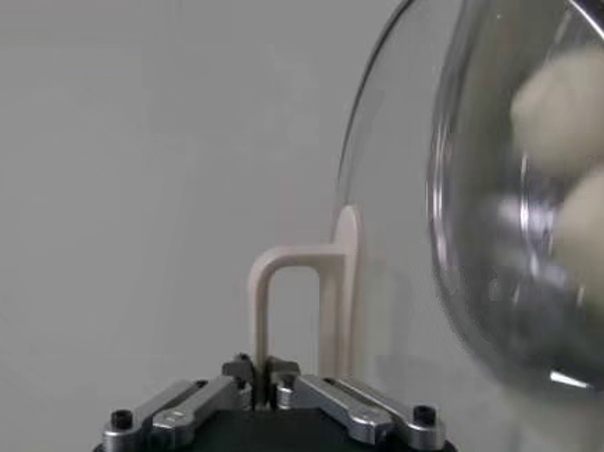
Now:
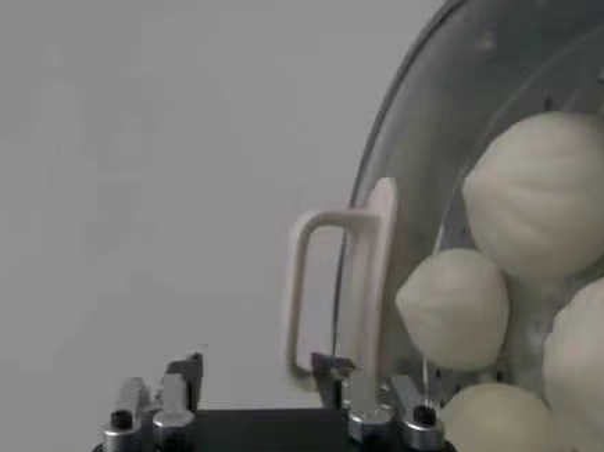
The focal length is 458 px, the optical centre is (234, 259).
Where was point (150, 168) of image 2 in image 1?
[225, 38]
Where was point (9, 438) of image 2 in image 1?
[94, 311]
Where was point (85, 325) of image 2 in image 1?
[163, 200]
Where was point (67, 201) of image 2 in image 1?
[143, 75]
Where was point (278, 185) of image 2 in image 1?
[356, 52]
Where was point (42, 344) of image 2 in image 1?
[122, 219]
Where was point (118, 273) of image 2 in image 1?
[195, 148]
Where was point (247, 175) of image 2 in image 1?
[324, 42]
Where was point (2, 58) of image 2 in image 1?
out of view
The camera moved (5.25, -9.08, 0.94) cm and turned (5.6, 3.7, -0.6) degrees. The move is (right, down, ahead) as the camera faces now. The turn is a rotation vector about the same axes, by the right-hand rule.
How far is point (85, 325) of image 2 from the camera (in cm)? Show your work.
In image 1: (163, 200)
Lens distortion: small
With the camera's turn undone = (163, 200) rotated by (-5.6, -3.7, 0.6) degrees = (133, 244)
Parallax in y = 244 - 325 = -81 px
Pixels from centre = 244 - 259 = -15 px
Depth = (focal length * move down - pixels from centre * move ahead) / parallax = (458 * (-9.08) - (-15) * 0.94) / (-81) = (-4158.64 - (-14.1)) / (-81) = -4144.54 / (-81) = 51.2 cm
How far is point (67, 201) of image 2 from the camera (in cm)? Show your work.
In image 1: (143, 75)
Lens distortion: small
With the camera's turn undone = (143, 75) rotated by (-5.6, -3.7, 0.6) degrees = (117, 122)
Parallax in y = 122 - 201 = -79 px
Pixels from centre = 122 - 259 = -137 px
Depth = (focal length * move down - pixels from centre * move ahead) / parallax = (458 * (-9.08) - (-137) * 0.94) / (-79) = (-4158.64 - (-128.78)) / (-79) = -4029.86 / (-79) = 51.0 cm
